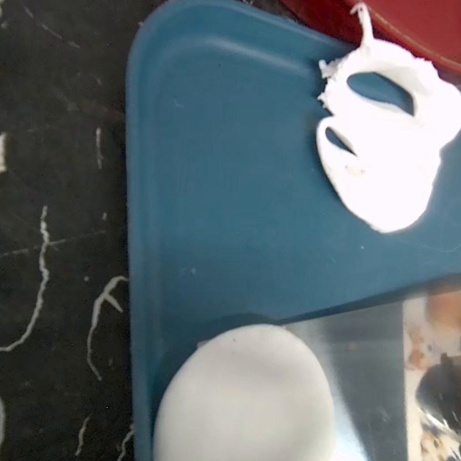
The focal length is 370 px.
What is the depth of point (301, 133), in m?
0.144
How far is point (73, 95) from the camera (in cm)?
10.8
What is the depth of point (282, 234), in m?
0.135
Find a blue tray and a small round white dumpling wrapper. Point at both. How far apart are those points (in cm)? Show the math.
Blue tray: pixel (250, 246), depth ~ 12.8 cm
Small round white dumpling wrapper: pixel (243, 438), depth ~ 11.0 cm
Offset in the image plane ~ 5.5 cm
Depth offset = 12.8 - 11.0 = 1.8 cm
Total distance = sqrt(offset in the image plane**2 + depth offset**2) = sqrt(5.5**2 + 1.8**2) = 5.8 cm
